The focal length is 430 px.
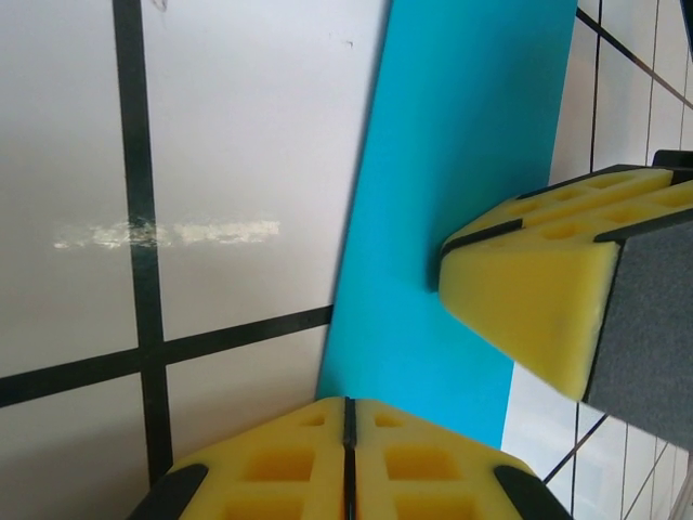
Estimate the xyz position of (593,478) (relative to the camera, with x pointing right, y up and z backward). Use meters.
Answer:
(0.142, -0.123, -0.241)

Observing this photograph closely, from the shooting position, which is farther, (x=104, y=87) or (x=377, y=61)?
(x=377, y=61)

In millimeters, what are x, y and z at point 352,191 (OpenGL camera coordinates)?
(2, 16, -95)

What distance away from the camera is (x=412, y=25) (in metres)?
0.103

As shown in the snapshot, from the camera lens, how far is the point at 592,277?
0.269ft

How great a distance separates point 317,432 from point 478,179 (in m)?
0.088

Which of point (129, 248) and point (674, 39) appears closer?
point (129, 248)

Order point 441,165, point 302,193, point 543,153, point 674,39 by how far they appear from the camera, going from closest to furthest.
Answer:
1. point 302,193
2. point 441,165
3. point 543,153
4. point 674,39

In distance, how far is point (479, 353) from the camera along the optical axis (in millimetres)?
134

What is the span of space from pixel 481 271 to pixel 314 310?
40mm

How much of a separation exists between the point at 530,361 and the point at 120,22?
0.321 feet

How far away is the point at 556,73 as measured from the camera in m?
0.158

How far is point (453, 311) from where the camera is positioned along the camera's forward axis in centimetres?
10.9

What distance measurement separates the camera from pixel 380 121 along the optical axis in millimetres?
98

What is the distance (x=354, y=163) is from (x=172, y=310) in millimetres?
49

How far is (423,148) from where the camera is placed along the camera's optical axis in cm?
10.9

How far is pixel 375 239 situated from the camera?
10.0 cm
